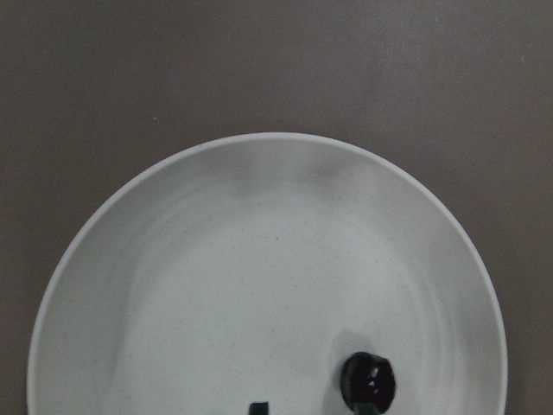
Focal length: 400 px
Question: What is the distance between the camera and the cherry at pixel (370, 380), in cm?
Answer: 17.3 cm

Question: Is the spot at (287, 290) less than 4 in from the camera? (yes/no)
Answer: no

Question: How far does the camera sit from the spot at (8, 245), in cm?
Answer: 18.5 cm

